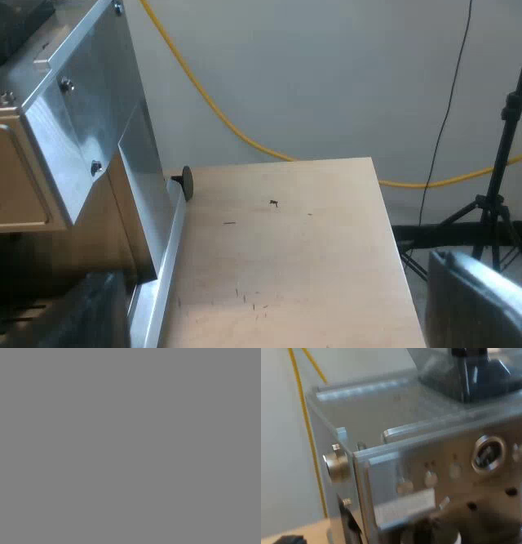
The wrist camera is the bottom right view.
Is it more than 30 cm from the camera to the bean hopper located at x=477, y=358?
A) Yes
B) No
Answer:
A) Yes
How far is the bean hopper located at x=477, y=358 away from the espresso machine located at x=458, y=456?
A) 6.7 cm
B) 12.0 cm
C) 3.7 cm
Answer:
B) 12.0 cm
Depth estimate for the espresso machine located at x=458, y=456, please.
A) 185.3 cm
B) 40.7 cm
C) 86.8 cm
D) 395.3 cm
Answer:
B) 40.7 cm
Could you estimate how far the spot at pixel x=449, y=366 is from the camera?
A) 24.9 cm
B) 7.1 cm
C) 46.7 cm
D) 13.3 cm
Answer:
C) 46.7 cm
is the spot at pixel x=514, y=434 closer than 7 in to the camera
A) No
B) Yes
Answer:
A) No
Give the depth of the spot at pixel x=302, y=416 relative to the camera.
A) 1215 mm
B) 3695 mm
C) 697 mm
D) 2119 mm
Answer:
A) 1215 mm
